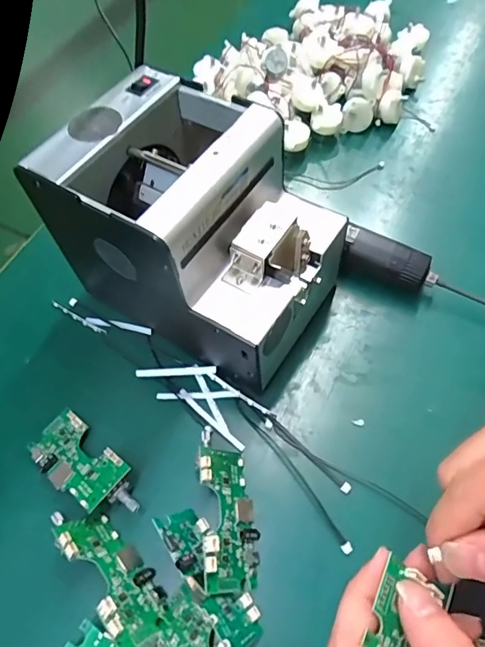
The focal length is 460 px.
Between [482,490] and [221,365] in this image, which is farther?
[221,365]

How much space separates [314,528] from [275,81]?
440mm

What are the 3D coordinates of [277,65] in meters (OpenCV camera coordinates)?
(0.039, -0.284, 0.506)

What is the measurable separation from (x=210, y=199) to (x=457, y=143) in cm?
36.4

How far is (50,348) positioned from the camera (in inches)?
15.36

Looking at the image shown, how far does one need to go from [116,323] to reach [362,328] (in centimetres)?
20.5

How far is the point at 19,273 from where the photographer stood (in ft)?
1.363

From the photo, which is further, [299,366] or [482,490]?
[299,366]

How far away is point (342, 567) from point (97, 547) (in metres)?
0.155

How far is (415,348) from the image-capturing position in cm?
36.4

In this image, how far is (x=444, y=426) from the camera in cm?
32.6

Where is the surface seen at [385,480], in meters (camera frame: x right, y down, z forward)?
(0.097, 0.107, 0.312)

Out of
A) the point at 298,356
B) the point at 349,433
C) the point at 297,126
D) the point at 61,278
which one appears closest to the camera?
the point at 349,433

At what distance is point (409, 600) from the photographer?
19.2 cm

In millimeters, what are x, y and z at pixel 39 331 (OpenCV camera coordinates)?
(-176, 7, 397)

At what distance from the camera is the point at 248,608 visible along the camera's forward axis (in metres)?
0.276

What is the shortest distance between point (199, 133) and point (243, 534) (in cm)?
28.8

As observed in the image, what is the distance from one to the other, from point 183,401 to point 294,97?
32.7cm

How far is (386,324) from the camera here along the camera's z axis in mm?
376

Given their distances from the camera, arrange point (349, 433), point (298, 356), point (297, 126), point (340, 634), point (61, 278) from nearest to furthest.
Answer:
point (340, 634), point (349, 433), point (298, 356), point (61, 278), point (297, 126)

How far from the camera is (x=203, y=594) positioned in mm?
264

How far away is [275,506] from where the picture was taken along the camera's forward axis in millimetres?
312

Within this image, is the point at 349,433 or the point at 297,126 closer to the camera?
the point at 349,433
